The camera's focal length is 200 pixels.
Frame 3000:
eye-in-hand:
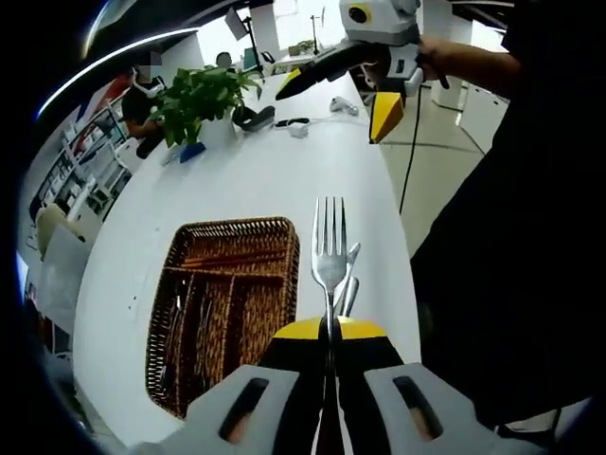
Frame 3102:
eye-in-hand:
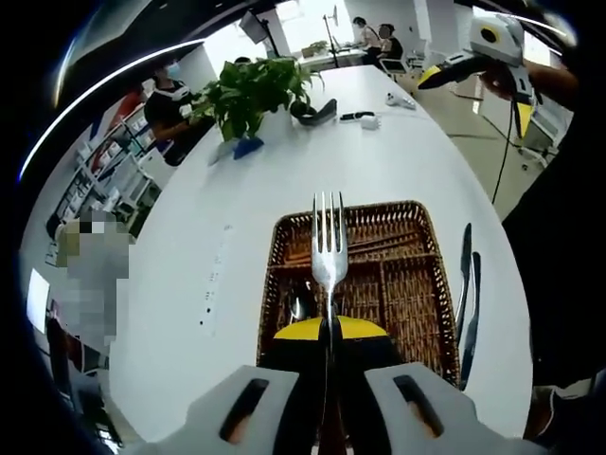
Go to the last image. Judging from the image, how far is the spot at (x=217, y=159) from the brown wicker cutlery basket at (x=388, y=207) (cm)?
Around 70.3 centimetres.
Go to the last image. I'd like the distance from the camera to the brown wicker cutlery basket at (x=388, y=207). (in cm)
About 31.2 centimetres from the camera.
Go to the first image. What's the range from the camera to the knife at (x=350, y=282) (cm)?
29.8 centimetres, roughly.
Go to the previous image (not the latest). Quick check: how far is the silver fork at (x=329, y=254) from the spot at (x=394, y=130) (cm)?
Roughly 219.5 centimetres.
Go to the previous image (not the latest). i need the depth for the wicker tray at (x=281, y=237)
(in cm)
Close to 34.7 centimetres.
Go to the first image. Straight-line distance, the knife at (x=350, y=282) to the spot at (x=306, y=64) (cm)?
Best guess: 31.4 centimetres.
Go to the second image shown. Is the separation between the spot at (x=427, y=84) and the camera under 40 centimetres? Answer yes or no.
Yes.
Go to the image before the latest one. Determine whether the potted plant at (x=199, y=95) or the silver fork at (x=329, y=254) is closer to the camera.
The silver fork is in front.
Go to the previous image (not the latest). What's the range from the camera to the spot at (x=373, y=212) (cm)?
That's 36.9 centimetres.
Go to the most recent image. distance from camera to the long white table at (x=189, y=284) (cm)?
Estimated at 37.6 centimetres.
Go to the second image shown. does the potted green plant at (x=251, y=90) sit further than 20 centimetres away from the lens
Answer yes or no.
Yes.
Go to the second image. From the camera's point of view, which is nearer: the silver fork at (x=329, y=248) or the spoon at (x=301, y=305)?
The silver fork is nearer the lens.
